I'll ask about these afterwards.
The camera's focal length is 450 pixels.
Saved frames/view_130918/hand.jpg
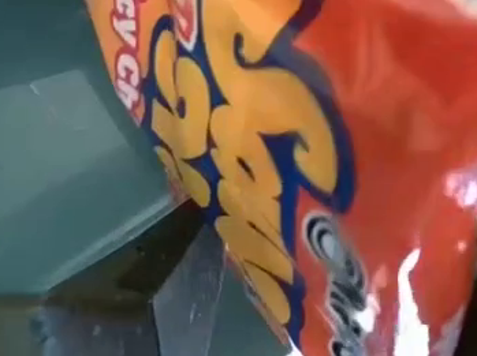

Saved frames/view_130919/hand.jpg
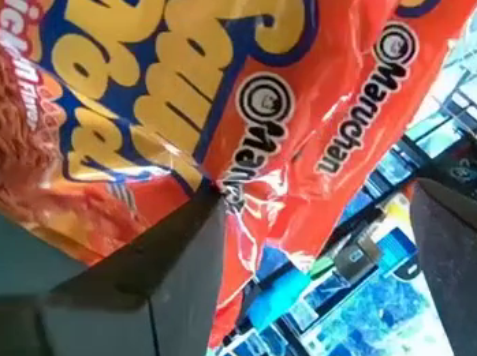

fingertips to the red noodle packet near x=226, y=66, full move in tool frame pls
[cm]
left: 1.9, up: 3.5, forward: 0.3
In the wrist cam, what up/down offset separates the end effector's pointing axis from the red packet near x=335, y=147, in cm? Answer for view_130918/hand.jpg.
up: 3.1
